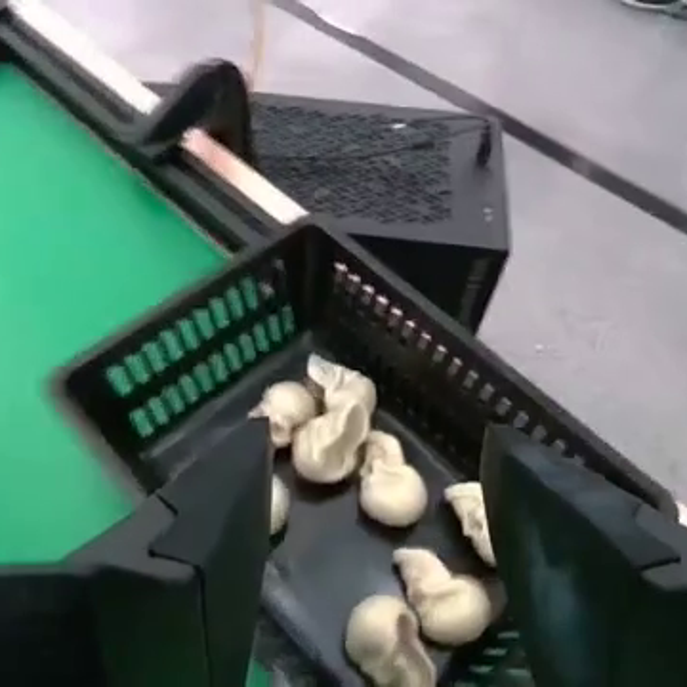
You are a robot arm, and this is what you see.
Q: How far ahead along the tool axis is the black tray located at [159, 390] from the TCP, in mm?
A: about 96 millimetres
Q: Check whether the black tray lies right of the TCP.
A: no
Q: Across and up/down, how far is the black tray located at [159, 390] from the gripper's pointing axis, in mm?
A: 66 millimetres left, then 33 millimetres down
